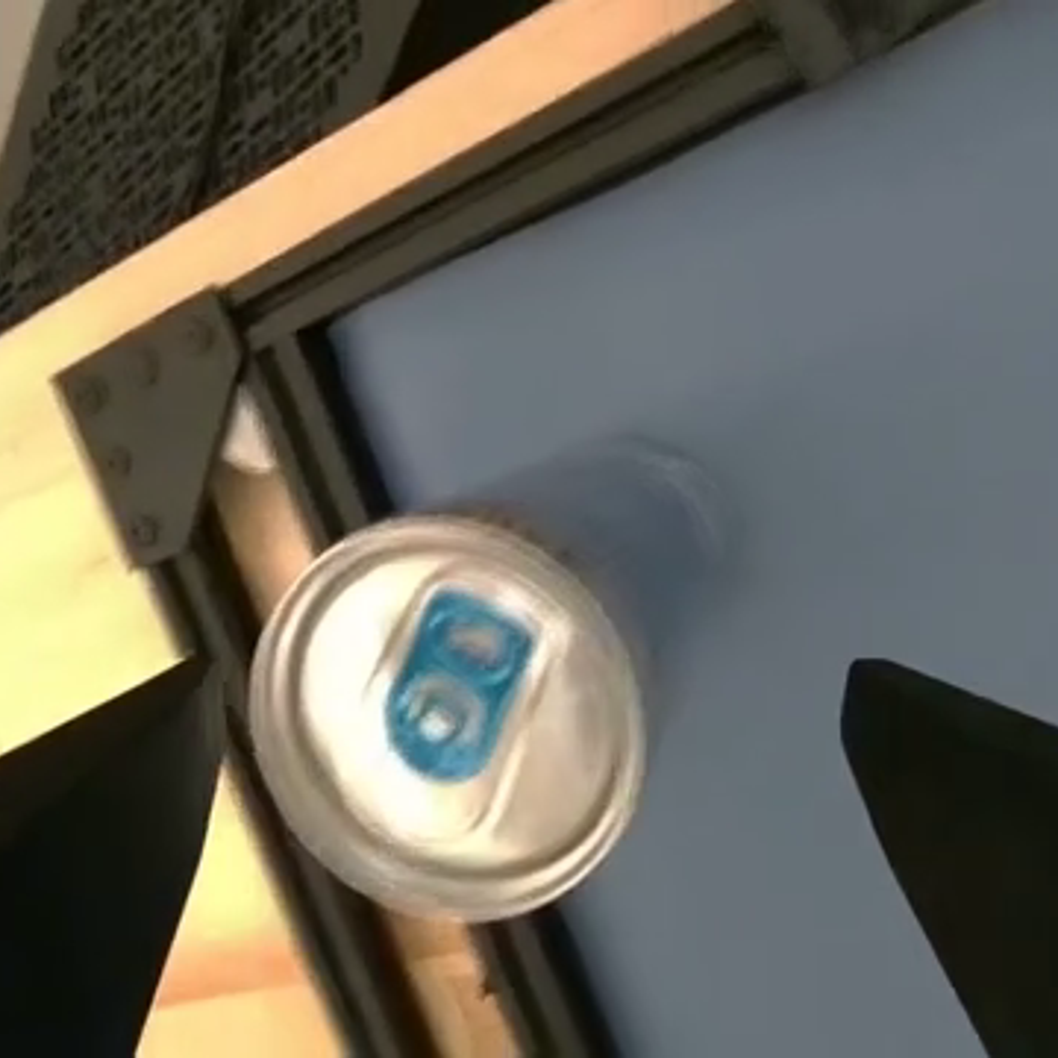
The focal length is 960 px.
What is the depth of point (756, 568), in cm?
24.1
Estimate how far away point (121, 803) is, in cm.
8.1
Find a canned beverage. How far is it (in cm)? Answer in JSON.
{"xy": [468, 633], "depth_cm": 12.7}
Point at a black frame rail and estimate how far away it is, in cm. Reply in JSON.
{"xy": [148, 392], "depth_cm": 26.9}
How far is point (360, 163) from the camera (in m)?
0.264
